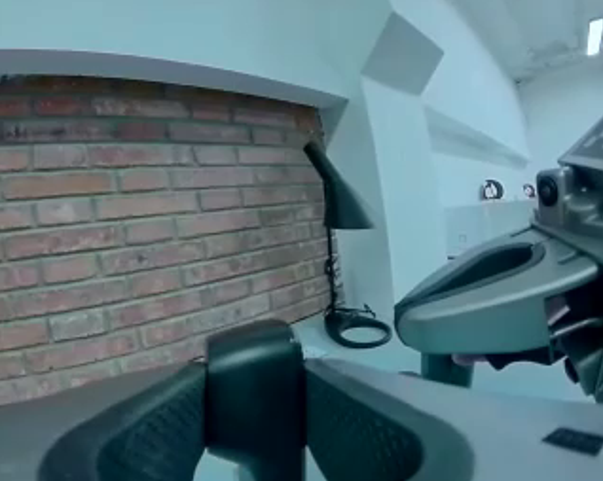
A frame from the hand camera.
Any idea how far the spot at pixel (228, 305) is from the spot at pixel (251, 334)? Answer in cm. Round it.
Close to 64 centimeters.

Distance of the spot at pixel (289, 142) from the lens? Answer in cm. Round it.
Estimated at 85 centimeters.

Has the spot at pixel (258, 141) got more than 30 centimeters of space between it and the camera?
Yes.

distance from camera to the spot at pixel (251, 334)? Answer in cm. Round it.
Roughly 11 centimeters.

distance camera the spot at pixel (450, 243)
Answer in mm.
Somewhere near 1387 millimeters.

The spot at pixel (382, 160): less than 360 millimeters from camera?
No.

